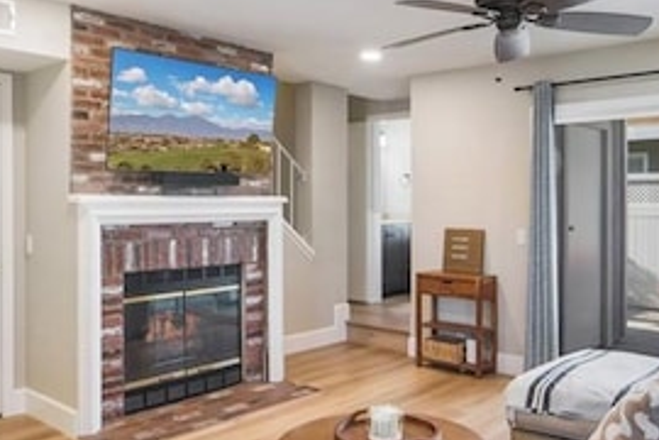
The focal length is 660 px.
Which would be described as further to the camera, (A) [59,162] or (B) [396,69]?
(B) [396,69]

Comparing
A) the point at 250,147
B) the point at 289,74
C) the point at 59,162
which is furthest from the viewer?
the point at 289,74

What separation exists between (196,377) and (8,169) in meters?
1.85

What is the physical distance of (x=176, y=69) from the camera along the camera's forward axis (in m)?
4.40

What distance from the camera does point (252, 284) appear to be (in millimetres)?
5053

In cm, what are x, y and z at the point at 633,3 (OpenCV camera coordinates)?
(177, -126, 370)

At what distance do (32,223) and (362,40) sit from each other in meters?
2.51

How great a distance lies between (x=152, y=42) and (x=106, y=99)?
1.73ft

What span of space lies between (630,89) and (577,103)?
0.40 m

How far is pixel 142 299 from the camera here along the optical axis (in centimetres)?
447

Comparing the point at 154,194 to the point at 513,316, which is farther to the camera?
the point at 513,316

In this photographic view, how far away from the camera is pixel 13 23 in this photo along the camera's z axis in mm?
3794

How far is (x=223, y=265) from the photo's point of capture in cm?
488

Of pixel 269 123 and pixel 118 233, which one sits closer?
pixel 118 233

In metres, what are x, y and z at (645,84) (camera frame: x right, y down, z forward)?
(2.28, -0.98, 4.60)

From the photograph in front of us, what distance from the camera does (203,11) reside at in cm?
408

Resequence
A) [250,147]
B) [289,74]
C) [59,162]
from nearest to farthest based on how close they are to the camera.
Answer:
[59,162] → [250,147] → [289,74]

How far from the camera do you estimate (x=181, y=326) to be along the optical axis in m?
4.69

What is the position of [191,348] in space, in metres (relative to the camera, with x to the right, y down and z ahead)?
(-0.95, 0.89, 4.75)

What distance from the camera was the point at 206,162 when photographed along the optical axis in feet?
15.3

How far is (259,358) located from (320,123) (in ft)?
8.03

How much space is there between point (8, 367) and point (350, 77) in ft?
11.8

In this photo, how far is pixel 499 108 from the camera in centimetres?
535
